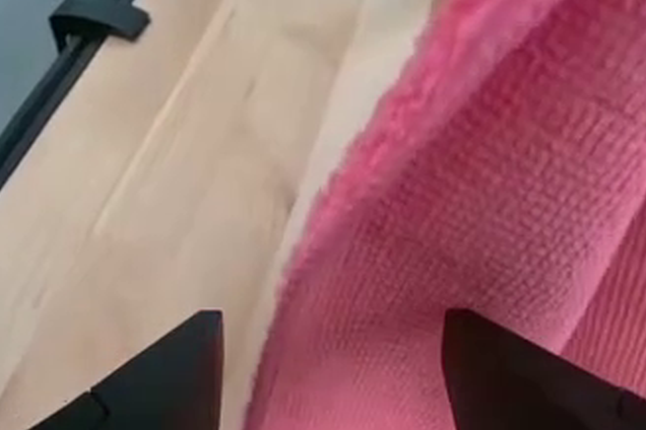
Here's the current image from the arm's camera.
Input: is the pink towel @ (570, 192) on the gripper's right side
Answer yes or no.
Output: yes
